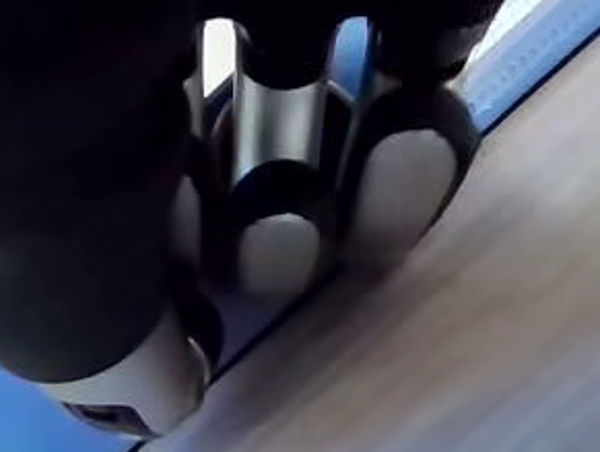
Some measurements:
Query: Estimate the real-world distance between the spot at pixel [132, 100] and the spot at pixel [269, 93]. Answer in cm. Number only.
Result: 5.0
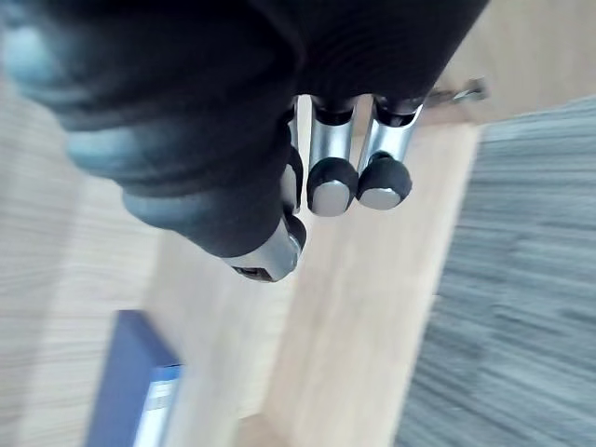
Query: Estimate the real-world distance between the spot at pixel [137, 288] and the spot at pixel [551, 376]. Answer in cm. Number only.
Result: 73.2
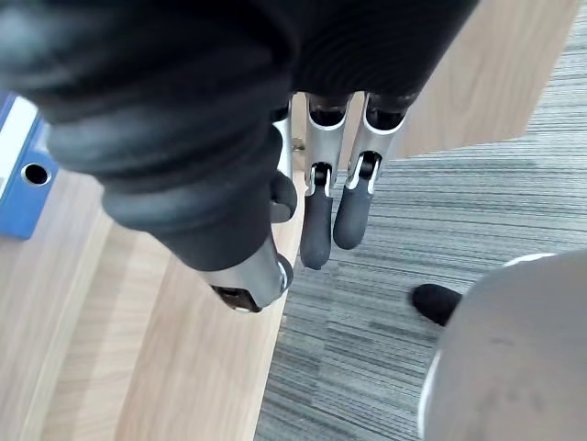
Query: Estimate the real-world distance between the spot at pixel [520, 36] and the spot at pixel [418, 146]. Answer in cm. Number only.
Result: 25.6
